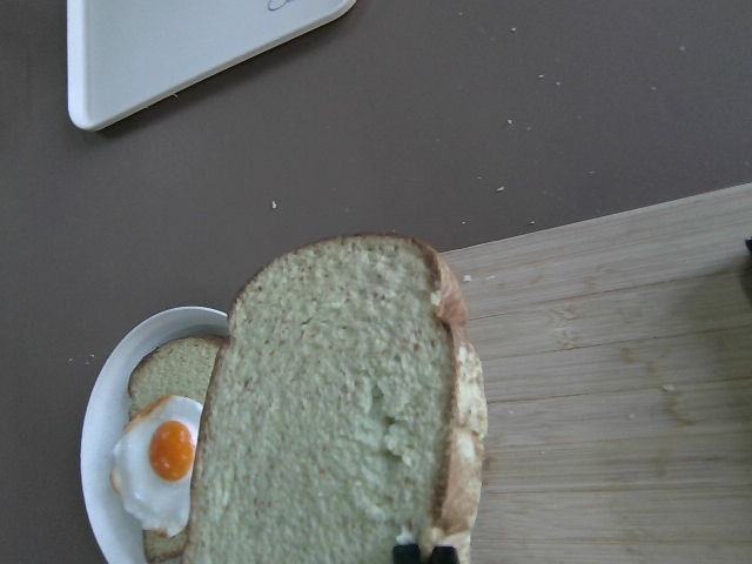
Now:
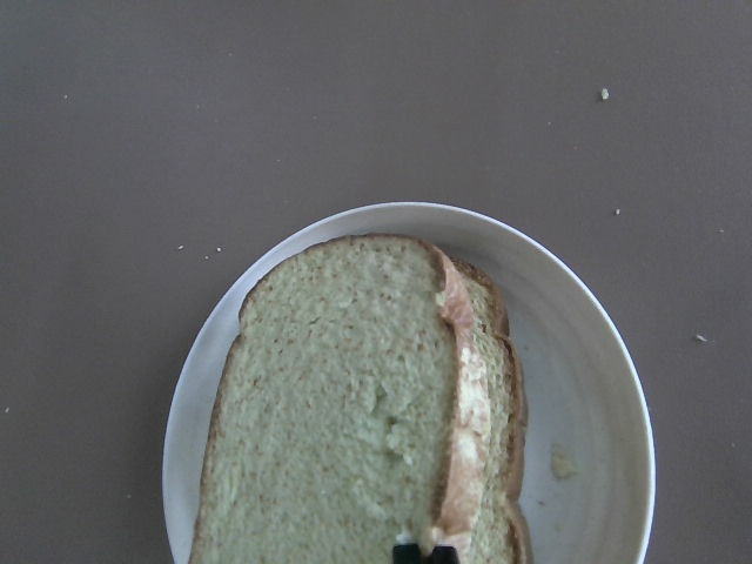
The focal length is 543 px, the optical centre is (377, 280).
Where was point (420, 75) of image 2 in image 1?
[178, 206]
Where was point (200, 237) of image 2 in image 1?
[78, 347]
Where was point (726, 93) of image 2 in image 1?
[331, 190]
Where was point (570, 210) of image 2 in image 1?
hidden
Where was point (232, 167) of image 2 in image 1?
[85, 293]
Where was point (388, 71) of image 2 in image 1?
[160, 206]
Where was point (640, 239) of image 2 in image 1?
hidden
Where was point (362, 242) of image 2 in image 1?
moved
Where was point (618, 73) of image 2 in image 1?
[278, 186]
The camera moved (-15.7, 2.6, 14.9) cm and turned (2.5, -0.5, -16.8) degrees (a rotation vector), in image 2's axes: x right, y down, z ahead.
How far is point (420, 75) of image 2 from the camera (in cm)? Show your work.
Match in image 1: (178, 206)
Lens distortion: small
With the camera's turn undone = (178, 206) rotated by (-2.5, 0.5, 16.8) degrees = (211, 177)
Disparity in x = 211 - 420 = -209 px
Pixels from centre = 211 - 377 = -166 px
Depth = (focal length * move right - pixels from centre * move ahead) / disparity = (543 * (-15.7) - (-166) * 14.9) / (-209) = (-8525.1 - (-2473.4)) / (-209) = -6051.7 / (-209) = 29.0 cm
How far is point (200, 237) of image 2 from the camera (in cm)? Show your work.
Match in image 1: (78, 347)
Lens distortion: small
With the camera's turn undone = (78, 347) rotated by (-2.5, 0.5, 16.8) degrees = (73, 282)
Disparity in x = 73 - 200 = -127 px
Pixels from centre = 73 - 377 = -304 px
Depth = (focal length * move right - pixels from centre * move ahead) / disparity = (543 * (-15.7) - (-304) * 14.9) / (-127) = (-8525.1 - (-4529.6)) / (-127) = -3995.5 / (-127) = 31.5 cm
